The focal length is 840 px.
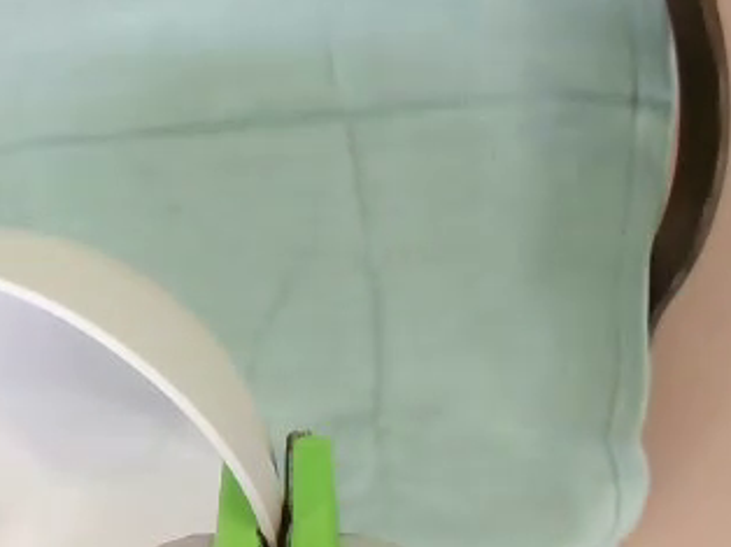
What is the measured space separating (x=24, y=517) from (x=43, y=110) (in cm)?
12.2

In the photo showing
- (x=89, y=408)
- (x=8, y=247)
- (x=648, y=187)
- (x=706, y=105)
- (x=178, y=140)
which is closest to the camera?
(x=8, y=247)

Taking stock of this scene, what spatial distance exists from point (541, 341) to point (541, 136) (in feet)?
0.210

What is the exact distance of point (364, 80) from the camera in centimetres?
22.3

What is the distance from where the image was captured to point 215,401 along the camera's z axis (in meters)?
0.125

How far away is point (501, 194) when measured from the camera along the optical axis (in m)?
0.236

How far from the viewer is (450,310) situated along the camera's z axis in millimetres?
253

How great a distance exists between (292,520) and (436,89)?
0.439 ft

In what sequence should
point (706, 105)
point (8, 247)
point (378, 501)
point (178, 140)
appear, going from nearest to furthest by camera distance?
point (8, 247), point (706, 105), point (178, 140), point (378, 501)

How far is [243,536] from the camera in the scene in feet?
0.393

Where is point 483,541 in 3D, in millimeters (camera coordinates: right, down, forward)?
(40, 87, 267)

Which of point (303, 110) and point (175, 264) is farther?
point (175, 264)

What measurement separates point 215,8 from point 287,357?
11.0 cm

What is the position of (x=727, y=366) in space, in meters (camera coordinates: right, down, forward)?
(0.118, 0.030, 0.257)

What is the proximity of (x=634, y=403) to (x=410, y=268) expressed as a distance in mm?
76

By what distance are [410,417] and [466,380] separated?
0.023m

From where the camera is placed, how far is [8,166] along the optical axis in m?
0.245

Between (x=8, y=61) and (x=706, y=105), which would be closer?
(x=706, y=105)

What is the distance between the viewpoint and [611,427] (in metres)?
0.247

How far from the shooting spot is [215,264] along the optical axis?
253 mm

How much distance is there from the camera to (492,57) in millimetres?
218

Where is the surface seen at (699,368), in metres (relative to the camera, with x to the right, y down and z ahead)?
(0.108, 0.031, 0.258)
